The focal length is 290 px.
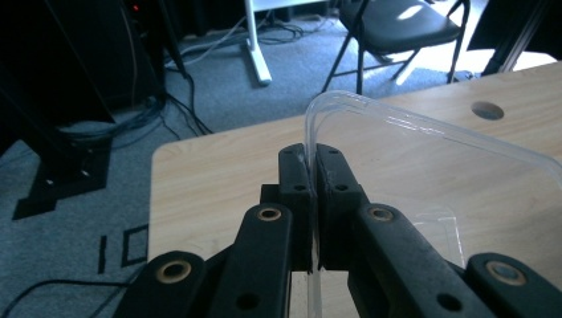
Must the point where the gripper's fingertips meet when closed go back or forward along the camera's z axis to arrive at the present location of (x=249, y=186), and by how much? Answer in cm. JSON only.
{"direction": "forward", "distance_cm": 29.1}

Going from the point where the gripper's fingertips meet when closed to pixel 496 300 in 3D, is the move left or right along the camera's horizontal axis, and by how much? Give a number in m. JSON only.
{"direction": "right", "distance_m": 0.028}

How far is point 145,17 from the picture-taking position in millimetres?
1410

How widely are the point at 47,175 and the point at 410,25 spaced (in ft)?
5.287

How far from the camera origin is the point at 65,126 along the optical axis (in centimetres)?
135.6

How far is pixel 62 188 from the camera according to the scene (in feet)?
3.928

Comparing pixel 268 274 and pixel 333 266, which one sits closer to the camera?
pixel 268 274

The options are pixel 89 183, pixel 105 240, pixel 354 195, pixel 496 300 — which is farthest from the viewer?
pixel 89 183

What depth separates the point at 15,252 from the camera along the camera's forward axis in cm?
102.4

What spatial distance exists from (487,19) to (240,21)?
1.323 metres

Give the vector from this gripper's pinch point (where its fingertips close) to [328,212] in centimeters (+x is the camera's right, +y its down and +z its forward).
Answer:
(0.3, 0.7, -3.5)

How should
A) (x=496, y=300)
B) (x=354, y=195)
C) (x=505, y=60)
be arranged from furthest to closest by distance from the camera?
(x=505, y=60), (x=354, y=195), (x=496, y=300)

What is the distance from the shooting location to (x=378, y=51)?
102.1 cm

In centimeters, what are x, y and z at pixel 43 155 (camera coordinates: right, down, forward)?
(-94.3, -1.5, 113.0)

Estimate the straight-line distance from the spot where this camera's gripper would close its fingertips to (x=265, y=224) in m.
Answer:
0.047

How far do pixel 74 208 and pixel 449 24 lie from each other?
1594 mm

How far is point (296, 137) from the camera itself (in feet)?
1.523

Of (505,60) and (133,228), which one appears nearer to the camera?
(133,228)

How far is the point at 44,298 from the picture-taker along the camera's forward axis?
0.913 meters

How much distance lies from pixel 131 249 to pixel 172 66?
3.918ft

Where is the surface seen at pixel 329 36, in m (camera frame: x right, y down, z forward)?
(0.322, -0.821, 1.916)

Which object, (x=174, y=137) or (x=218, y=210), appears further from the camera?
(x=174, y=137)

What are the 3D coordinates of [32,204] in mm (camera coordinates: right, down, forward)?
(-1004, 183, 1152)

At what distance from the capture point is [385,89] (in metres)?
1.482

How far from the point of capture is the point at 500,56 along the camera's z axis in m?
1.390

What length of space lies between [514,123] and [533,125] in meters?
0.027

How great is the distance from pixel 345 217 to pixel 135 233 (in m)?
1.147
